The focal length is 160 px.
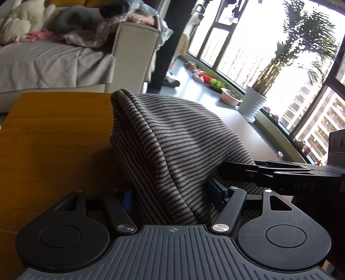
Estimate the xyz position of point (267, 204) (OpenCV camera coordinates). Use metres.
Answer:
(0.050, 0.034, 0.071)

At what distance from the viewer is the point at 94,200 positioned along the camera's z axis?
0.09 meters

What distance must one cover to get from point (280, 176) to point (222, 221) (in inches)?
3.80

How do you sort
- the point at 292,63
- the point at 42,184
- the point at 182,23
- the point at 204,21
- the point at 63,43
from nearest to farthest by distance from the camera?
the point at 42,184
the point at 63,43
the point at 182,23
the point at 292,63
the point at 204,21

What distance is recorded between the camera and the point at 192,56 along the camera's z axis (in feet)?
11.03

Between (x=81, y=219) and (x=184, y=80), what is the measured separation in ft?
8.22

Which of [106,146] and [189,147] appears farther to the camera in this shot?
[106,146]

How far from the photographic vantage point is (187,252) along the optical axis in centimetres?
4.9

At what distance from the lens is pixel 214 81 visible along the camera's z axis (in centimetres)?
251.9

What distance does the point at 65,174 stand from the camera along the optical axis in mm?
156

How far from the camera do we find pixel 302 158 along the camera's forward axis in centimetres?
145.3

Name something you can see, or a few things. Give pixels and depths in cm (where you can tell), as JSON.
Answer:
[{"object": "tall green plant", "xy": [302, 43]}, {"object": "pale bowl", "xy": [231, 97], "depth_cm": 216.6}, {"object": "white ribbed pot", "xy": [252, 103], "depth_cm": 181.9}]

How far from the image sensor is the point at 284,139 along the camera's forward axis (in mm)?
1710

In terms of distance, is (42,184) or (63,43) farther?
(63,43)

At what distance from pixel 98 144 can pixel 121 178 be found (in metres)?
0.06

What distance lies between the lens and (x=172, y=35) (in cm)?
124.2

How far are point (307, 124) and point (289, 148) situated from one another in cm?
39.4

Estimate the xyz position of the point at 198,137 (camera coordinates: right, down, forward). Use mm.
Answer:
(24, -4, 154)
